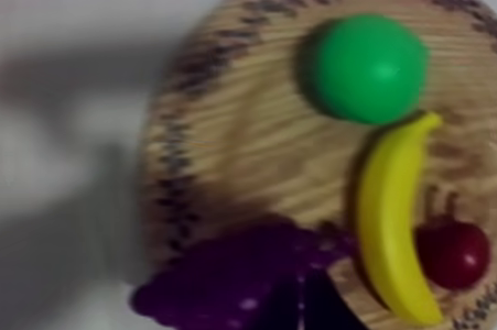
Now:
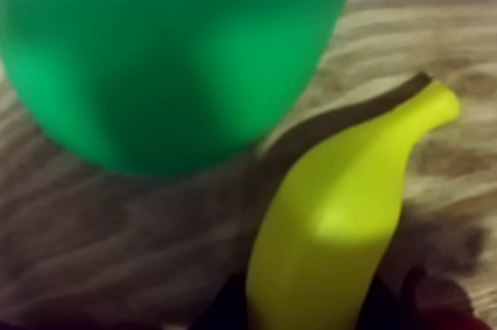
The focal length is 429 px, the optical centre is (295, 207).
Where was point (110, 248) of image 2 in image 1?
[293, 185]
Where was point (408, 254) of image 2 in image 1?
[429, 196]
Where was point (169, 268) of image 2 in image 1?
[322, 198]
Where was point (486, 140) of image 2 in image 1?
[459, 142]
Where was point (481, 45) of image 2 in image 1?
[455, 102]
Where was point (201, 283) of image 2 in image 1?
[338, 206]
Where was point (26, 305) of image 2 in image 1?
[226, 222]
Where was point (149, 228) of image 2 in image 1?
[317, 174]
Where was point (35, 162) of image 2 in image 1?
[262, 133]
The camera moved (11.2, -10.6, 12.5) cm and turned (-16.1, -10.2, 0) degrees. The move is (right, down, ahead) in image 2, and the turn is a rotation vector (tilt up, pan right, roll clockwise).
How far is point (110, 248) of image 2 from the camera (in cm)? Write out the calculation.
In image 1: (293, 185)
Lens distortion: too large to triangulate
Estimated depth ~ 13.8 cm
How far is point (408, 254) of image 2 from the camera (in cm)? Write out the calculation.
In image 1: (429, 196)
Lens distortion: too large to triangulate
Estimated depth ~ 14.5 cm
